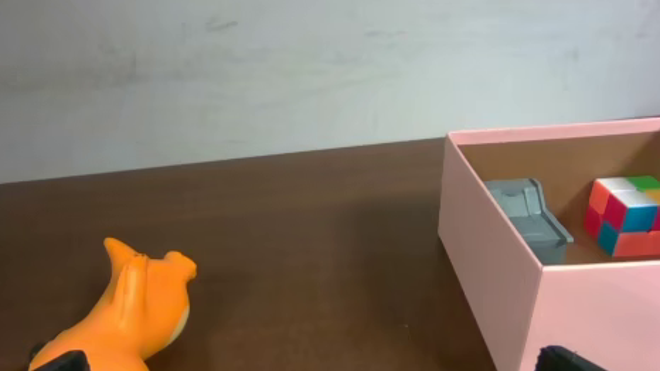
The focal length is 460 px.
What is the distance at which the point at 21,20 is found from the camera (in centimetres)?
51.6

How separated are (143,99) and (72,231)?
0.613 feet

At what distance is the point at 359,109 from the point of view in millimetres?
613

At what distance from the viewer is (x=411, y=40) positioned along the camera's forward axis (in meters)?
0.58

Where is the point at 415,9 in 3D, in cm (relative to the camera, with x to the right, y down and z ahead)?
(10.3, -21.2, 56.8)

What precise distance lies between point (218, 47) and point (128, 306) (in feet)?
1.23

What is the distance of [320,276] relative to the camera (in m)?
0.39

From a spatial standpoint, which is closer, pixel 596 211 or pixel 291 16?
pixel 596 211

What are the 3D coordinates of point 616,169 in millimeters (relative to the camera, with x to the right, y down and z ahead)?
(250, -14, 405)

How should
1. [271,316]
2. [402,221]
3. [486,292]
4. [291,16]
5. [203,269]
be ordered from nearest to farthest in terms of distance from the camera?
[486,292]
[271,316]
[203,269]
[402,221]
[291,16]

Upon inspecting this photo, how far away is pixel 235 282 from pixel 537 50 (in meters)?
0.49

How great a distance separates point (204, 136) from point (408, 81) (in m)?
0.27

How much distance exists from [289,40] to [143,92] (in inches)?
7.50

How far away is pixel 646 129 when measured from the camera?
38.9cm

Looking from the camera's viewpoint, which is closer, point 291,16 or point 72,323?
point 72,323

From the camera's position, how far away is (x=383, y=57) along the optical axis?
58.8 centimetres

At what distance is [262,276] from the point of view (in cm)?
39.1

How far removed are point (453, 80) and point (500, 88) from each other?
0.07 metres

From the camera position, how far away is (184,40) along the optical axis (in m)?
0.55

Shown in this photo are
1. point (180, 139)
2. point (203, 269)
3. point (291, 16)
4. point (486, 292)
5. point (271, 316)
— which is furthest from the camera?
point (180, 139)

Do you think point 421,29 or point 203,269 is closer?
point 203,269

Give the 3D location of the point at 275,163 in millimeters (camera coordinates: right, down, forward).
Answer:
(-71, -28, 597)

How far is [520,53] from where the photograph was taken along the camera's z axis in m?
0.61
